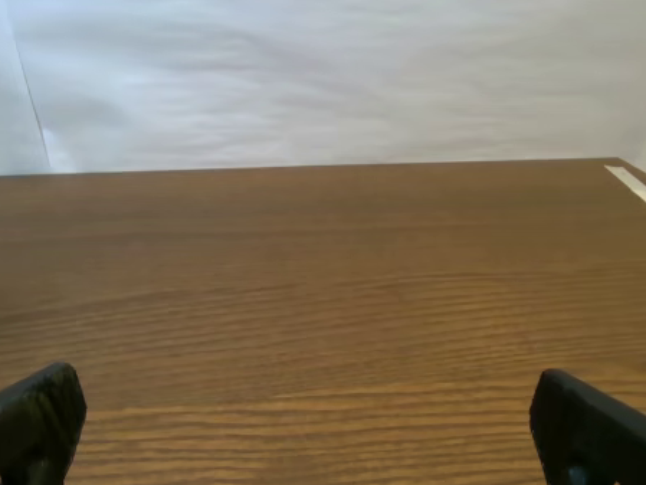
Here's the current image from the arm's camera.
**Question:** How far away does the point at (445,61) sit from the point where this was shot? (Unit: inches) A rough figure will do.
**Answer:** 24 in

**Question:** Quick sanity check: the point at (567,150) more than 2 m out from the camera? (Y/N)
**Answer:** N

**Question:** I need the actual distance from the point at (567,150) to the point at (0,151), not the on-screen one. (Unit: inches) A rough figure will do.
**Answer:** 31 in

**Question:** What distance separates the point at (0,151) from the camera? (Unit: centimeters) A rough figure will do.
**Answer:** 57 cm

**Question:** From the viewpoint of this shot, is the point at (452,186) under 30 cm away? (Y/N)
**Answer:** N

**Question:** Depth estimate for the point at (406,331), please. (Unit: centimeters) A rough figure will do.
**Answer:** 38 cm

